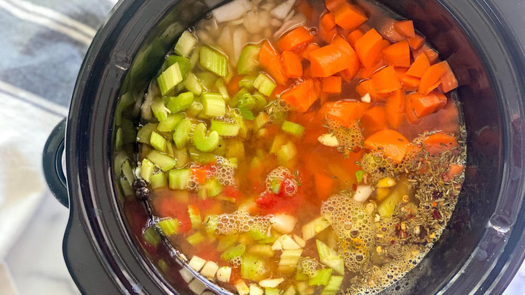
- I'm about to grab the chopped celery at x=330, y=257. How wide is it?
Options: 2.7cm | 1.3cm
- 1.3cm
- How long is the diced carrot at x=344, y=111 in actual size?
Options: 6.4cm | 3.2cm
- 3.2cm
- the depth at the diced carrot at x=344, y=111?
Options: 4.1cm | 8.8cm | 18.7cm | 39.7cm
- 39.7cm
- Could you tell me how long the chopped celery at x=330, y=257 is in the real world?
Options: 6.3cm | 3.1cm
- 3.1cm
